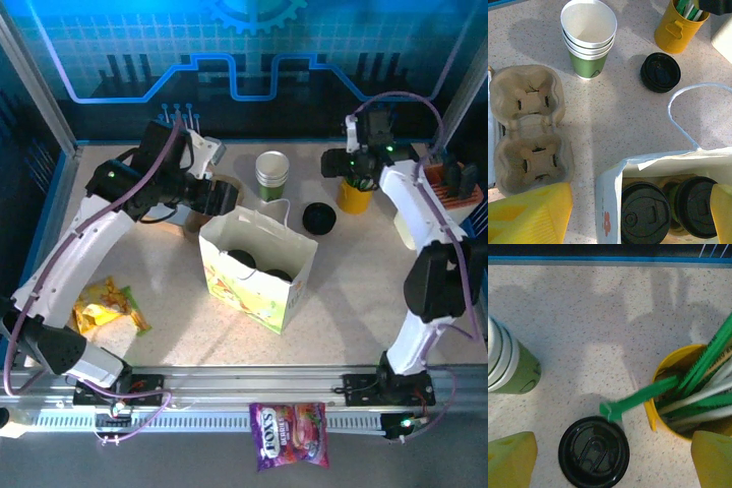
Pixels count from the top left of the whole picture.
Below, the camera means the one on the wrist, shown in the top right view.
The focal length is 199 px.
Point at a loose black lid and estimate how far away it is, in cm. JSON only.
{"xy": [660, 72], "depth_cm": 46.0}
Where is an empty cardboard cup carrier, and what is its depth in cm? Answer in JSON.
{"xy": [528, 129], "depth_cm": 30.1}
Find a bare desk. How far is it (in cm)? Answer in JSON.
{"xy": [623, 117], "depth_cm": 43.1}
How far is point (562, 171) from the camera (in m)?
0.32
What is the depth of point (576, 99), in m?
0.42
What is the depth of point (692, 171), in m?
0.36
